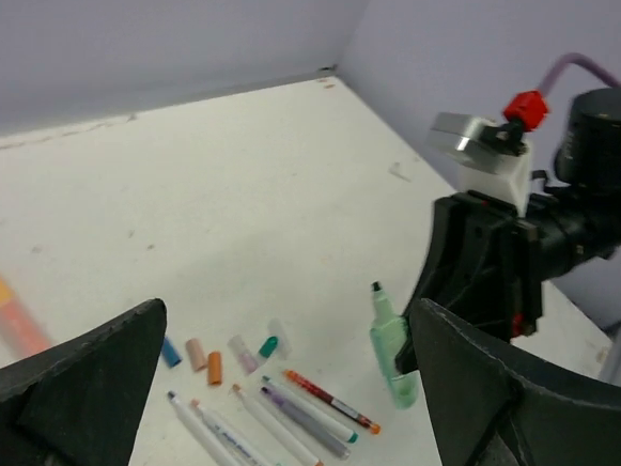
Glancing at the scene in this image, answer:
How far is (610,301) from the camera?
0.702 meters

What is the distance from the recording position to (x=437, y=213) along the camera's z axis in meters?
0.299

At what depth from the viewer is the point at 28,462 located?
7.4cm

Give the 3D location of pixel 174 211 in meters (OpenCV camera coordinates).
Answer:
(-0.165, -0.026, 0.509)

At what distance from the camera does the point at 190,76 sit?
0.656 meters

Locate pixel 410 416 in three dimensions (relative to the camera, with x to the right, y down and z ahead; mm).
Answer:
(112, 204, 457)

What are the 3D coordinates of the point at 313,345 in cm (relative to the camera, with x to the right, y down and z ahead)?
(0.4, 12.7, 46.6)

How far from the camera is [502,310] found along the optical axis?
0.278m

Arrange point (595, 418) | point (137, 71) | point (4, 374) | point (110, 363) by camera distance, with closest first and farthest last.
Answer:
point (595, 418), point (4, 374), point (110, 363), point (137, 71)

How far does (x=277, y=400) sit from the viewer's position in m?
0.411

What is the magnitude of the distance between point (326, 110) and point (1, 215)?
0.531 m

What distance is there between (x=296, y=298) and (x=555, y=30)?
564mm

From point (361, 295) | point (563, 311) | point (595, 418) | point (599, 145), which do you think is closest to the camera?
point (595, 418)

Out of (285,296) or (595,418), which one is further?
(285,296)

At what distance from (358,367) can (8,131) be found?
1.635ft

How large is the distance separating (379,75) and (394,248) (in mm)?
428

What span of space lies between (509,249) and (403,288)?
31.4 cm

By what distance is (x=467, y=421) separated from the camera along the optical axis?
0.325 feet

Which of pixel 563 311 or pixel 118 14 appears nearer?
pixel 118 14

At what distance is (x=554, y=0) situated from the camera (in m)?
0.615

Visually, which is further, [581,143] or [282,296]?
[282,296]

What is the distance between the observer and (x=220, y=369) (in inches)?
15.99

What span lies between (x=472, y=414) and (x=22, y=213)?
0.485 meters
